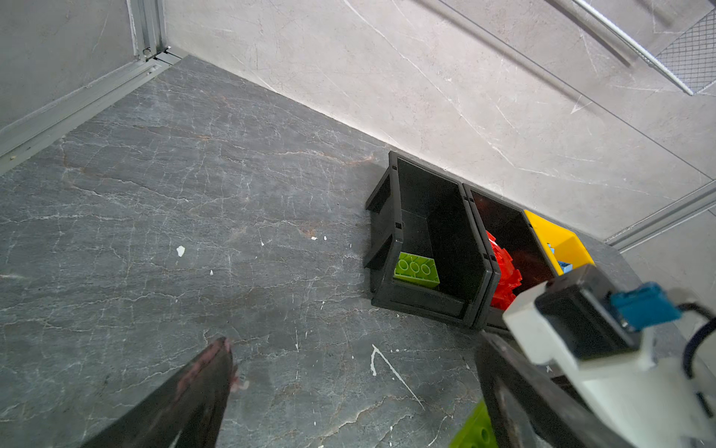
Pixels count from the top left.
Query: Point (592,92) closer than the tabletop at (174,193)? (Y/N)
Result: N
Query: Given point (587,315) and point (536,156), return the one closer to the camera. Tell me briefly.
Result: The closer one is point (587,315).
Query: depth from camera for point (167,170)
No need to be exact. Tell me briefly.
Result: Somewhere near 27 centimeters.
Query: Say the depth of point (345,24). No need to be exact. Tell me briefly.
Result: Maybe 41 centimeters.
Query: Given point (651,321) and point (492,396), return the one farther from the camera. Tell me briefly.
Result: Point (651,321) lies farther out.
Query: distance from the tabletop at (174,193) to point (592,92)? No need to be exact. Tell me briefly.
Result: Around 69 centimeters.
